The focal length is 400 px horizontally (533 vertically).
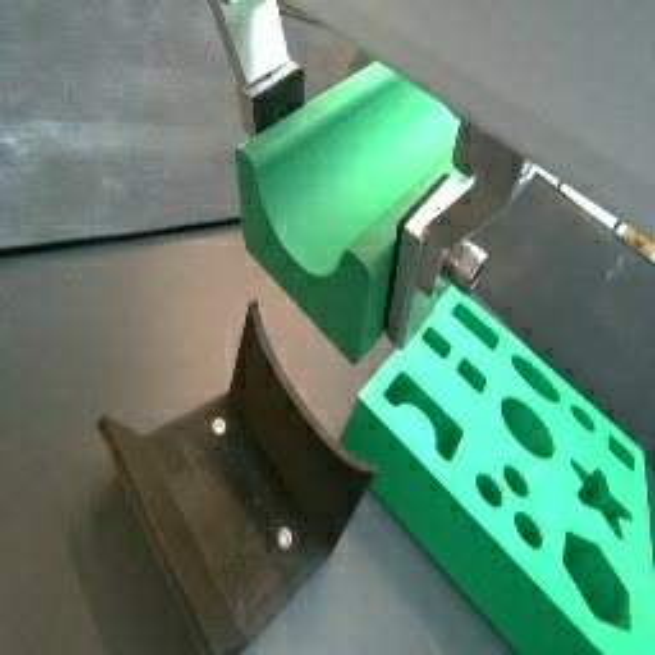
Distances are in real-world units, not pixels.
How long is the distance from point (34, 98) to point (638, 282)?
2.151 ft

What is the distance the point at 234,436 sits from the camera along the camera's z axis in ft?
0.950

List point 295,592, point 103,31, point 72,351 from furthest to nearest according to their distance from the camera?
point 103,31, point 72,351, point 295,592

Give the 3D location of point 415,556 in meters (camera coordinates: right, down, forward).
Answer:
(0.070, 0.127, 0.293)

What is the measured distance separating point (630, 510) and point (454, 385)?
6.52 inches

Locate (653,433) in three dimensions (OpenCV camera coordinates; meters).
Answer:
(0.402, 0.096, 0.477)

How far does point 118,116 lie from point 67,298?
0.149 meters

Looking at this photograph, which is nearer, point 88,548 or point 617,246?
point 88,548

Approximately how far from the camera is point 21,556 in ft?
0.679

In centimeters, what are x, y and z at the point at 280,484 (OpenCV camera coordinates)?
(-2.8, 8.2, 27.8)

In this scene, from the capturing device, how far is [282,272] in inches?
5.52

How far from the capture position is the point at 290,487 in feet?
0.907

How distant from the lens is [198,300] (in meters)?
0.370

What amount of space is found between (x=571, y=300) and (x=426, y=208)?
51.1 cm

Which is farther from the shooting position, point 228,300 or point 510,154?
point 228,300

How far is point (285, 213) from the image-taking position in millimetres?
137

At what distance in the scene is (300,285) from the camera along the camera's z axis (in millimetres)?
136

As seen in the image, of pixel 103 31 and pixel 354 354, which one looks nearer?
pixel 354 354

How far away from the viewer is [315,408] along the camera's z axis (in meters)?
0.345

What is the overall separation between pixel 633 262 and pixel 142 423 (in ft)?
1.842

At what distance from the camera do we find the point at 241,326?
1.217 feet

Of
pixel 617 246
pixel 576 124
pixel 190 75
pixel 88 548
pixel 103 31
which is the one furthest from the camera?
pixel 617 246

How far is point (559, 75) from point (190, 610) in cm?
20.6
